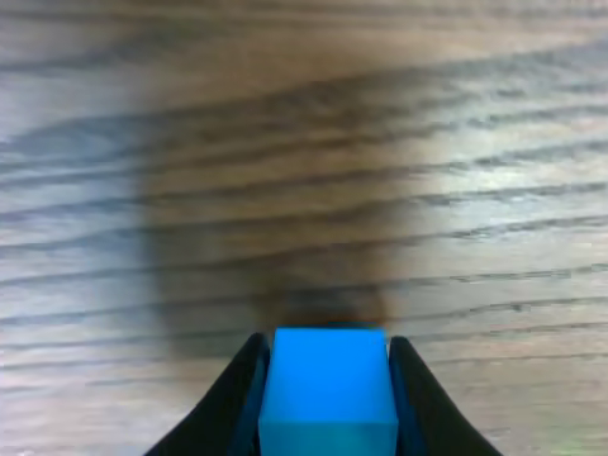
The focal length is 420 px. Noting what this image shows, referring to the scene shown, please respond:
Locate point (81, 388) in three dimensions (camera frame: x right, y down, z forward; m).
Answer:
(-0.057, 0.041, 0.109)

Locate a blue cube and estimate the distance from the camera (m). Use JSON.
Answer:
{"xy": [328, 393], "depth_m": 0.079}

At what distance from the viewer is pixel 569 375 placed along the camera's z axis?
9.9 cm

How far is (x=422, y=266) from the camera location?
0.291 feet

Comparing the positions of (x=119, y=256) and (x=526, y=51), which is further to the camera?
(x=119, y=256)

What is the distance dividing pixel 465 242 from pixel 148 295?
2.80 inches

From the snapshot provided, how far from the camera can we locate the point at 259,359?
87 millimetres

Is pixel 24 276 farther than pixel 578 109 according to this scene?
Yes

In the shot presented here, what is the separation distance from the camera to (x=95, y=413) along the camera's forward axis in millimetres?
112

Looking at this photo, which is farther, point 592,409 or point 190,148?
point 592,409

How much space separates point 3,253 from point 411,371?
8.9cm

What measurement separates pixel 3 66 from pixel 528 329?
12.0 cm

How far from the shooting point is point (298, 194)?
83 millimetres

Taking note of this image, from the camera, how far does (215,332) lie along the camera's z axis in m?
0.099

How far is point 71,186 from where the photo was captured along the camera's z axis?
3.37 inches

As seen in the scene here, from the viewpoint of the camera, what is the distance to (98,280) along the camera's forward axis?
0.310 ft

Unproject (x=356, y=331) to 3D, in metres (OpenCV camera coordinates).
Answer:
(0.012, 0.023, 0.093)

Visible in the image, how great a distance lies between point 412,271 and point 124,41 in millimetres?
71
